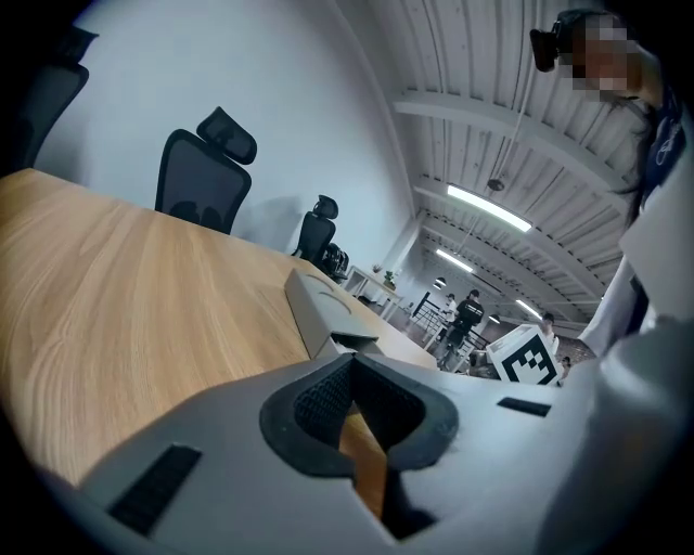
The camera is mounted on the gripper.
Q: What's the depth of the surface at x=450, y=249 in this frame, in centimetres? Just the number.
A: 431.8
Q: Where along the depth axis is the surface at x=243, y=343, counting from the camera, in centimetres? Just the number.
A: 18.8
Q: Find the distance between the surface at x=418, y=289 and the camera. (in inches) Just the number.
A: 181.9
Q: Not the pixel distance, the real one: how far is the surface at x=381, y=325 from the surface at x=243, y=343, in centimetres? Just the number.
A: 50.3
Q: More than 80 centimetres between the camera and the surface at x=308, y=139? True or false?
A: True.
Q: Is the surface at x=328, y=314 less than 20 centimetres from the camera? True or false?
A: False.
